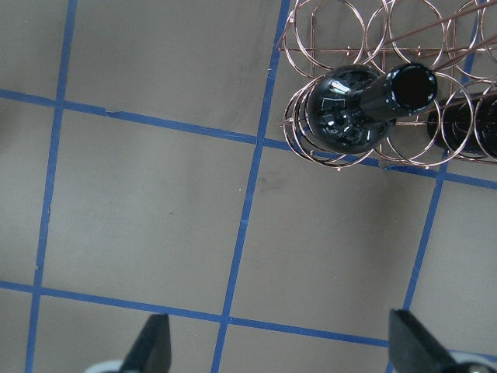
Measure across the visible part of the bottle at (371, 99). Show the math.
Real span ≈ 6.2 cm
Opposite edges: (370, 67), (373, 148)
Apparent span = √((373 - 370)² + (148 - 67)²) = 81 px
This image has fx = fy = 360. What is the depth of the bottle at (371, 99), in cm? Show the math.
Depth = focal length · real span / apparent span = 360 · 6.2 / 81 = 27.6 cm
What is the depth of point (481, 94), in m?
0.37
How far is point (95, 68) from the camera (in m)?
0.42
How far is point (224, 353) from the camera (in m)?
0.48
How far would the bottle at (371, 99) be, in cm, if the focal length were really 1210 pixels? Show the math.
Depth = focal length · real span / apparent span = 1210 · 6.2 / 81 = 92.6 cm
